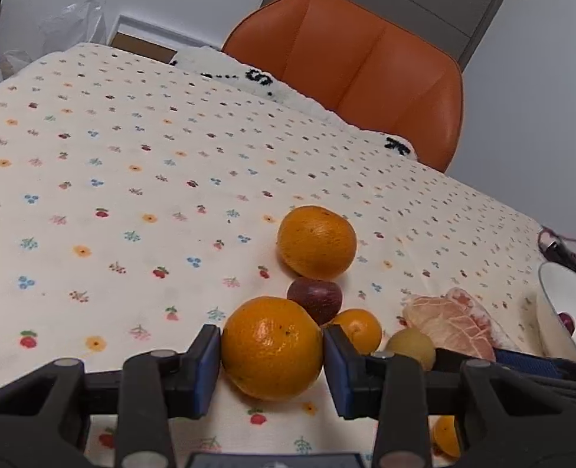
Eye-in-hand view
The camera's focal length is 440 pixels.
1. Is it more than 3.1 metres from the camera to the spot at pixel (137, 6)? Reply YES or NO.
NO
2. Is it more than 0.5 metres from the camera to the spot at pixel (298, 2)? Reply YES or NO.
YES
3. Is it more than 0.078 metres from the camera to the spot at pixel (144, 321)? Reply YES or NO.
YES
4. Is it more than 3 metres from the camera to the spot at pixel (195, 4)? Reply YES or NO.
NO
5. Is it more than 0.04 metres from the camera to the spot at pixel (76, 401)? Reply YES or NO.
YES
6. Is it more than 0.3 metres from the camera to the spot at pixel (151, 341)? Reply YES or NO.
NO
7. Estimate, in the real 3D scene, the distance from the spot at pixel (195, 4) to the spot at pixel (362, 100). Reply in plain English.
1.003 metres
